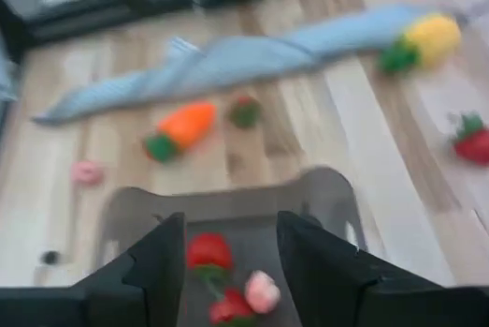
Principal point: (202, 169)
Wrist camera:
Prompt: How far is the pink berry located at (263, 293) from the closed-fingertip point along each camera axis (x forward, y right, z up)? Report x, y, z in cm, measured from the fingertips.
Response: (13.5, 3.8, -8.0)

